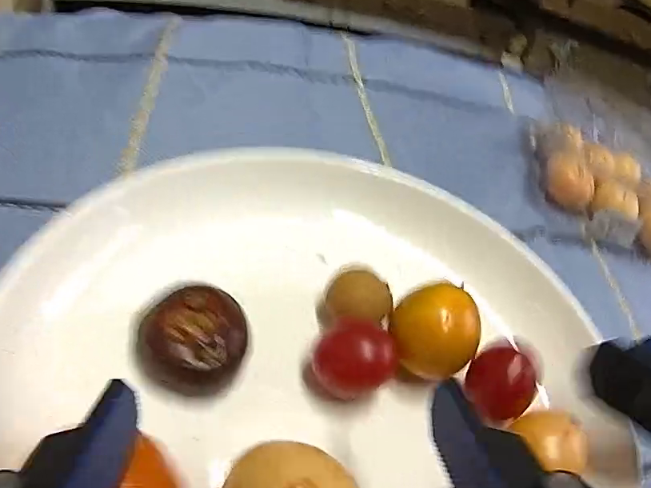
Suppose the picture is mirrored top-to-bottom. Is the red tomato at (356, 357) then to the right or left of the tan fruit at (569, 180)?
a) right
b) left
b
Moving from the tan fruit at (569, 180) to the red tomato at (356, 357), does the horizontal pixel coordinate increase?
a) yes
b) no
b
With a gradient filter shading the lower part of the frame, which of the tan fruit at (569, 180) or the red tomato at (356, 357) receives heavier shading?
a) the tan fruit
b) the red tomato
b
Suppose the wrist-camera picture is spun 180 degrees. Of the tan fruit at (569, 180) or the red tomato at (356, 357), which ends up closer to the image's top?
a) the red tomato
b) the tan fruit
a
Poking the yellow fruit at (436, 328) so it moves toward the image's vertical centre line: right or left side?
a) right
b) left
a
